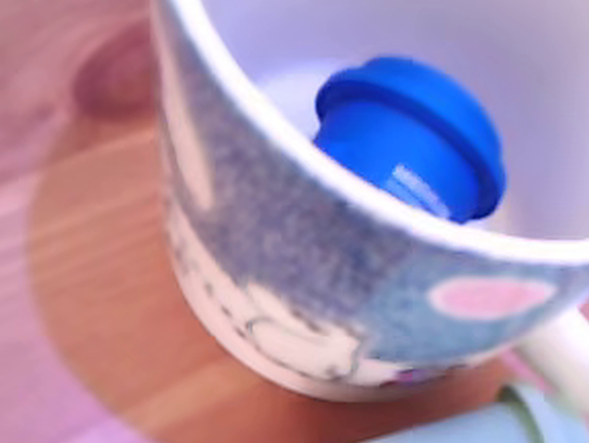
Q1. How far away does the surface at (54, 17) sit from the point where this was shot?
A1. About 0.192 m

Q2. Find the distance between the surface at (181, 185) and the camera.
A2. About 0.130 m

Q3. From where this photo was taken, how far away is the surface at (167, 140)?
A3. About 0.129 m

